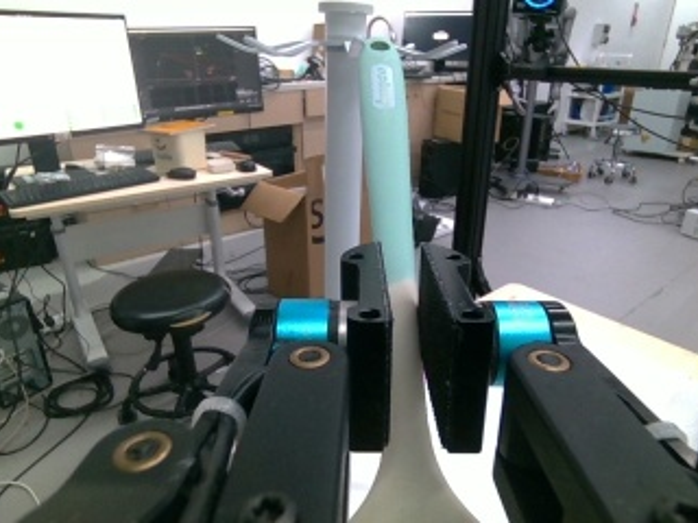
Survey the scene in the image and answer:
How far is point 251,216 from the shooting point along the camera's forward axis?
3.014 metres

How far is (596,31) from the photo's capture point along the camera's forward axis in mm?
4460

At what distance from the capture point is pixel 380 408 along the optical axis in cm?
7.9

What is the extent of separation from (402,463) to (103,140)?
2316 mm

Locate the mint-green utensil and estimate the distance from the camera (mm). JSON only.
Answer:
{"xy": [387, 140], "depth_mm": 126}

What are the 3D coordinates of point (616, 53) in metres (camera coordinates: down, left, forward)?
(-1.982, -2.541, 4.433)

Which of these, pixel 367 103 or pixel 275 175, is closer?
pixel 367 103

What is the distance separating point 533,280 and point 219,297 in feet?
5.774

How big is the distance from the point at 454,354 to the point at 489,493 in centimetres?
47.6

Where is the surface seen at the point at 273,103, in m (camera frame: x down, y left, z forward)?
(-0.923, 0.439, 2.768)

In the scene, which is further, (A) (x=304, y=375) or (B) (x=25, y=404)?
(B) (x=25, y=404)

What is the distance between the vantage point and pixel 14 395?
1509mm

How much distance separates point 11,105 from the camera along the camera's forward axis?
4.732 feet

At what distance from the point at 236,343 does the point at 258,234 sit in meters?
1.243

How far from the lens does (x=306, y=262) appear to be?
1.968 m

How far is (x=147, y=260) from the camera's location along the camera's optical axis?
8.327ft

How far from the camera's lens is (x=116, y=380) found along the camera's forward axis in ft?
5.377

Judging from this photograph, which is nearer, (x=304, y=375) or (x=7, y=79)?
(x=304, y=375)
